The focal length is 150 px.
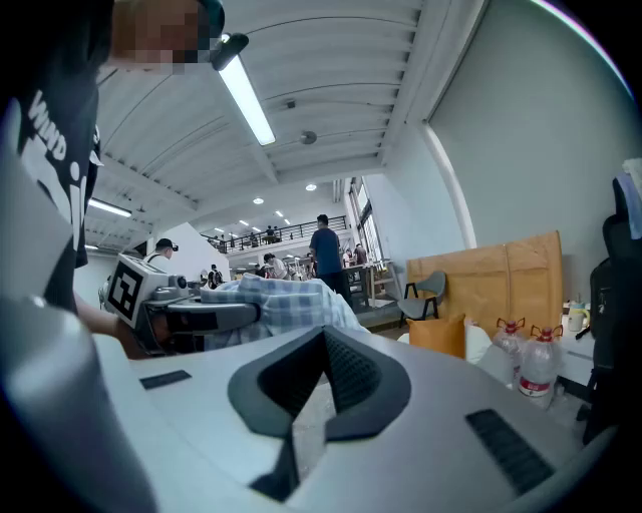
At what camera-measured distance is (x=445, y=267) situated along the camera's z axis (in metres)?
1.391

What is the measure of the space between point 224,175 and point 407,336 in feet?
10.673

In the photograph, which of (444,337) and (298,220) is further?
(298,220)

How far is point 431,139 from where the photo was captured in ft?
4.134

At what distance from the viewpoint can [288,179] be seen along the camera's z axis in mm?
2451

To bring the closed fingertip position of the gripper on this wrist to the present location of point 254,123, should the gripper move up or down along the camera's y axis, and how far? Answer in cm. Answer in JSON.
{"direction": "up", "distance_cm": 132.9}

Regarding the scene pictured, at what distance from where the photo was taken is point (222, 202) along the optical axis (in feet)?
8.381

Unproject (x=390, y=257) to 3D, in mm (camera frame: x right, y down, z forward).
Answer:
(1460, 53, 3066)

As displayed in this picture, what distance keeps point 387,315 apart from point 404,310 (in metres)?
0.701

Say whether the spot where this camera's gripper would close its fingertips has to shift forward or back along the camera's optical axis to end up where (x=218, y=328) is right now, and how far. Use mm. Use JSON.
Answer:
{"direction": "forward", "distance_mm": 39}

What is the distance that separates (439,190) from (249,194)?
9.477 feet

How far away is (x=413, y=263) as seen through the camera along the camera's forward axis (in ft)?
6.763

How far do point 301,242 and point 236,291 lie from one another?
484.8 centimetres

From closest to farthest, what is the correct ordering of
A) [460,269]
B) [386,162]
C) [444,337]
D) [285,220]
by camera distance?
[444,337]
[460,269]
[386,162]
[285,220]

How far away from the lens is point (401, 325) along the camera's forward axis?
185.5 centimetres

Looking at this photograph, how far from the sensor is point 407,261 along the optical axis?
2238 millimetres

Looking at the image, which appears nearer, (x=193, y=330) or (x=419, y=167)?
(x=193, y=330)

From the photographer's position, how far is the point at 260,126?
1187mm

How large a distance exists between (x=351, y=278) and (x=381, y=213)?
1.551 metres

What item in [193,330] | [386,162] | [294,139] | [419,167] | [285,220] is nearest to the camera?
[193,330]

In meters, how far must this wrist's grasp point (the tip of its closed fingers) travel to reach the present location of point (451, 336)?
1.027

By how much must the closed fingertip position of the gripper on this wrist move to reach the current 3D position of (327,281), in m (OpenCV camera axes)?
(0.094, 0.391, 2.387)

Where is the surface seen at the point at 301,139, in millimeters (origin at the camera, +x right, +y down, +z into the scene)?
(-231, -1275, 1435)

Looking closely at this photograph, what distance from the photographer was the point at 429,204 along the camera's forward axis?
1.547 metres

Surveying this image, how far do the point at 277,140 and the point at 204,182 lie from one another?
1547 millimetres

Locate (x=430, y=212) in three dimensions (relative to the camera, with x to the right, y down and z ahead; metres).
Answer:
(1.304, -0.501, 1.559)
